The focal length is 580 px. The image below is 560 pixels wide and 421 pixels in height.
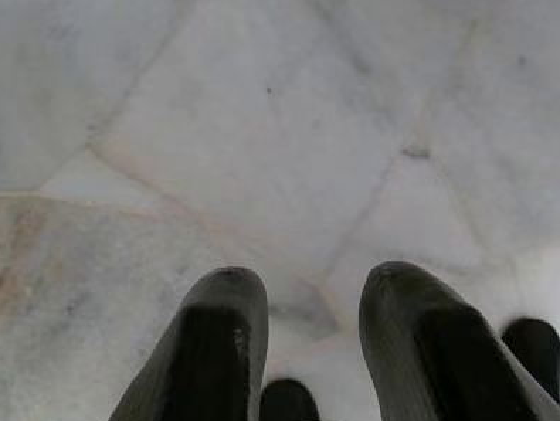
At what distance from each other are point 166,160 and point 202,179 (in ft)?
0.164

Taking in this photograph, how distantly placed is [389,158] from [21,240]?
1.507 ft

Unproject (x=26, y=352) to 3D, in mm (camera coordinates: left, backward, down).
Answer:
(301, -666, 169)

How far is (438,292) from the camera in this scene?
0.081 m

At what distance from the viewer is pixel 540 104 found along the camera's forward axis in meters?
0.736

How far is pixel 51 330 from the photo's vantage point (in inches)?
26.43

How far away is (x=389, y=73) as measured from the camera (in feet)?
2.433

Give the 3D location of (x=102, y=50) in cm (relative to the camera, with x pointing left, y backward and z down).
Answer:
(22.5, -74.0, -20.2)

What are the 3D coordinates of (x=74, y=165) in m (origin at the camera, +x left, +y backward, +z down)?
(0.254, -0.711, -0.055)

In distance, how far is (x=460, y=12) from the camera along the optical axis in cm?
76.0

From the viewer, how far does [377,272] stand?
98 millimetres

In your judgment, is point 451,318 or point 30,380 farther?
point 30,380

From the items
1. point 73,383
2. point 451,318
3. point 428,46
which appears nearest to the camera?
point 451,318

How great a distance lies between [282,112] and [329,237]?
0.167 metres

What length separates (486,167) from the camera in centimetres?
71.7

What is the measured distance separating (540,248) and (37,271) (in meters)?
0.608

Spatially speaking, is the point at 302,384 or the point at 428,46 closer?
the point at 302,384

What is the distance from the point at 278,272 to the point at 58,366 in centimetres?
28.2

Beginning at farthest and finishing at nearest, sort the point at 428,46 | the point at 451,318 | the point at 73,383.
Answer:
the point at 428,46 > the point at 73,383 > the point at 451,318

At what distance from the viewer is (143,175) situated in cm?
71.0

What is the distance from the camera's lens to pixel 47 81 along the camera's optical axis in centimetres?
73.2

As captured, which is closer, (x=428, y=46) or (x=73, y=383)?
(x=73, y=383)

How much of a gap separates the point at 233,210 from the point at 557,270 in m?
0.398
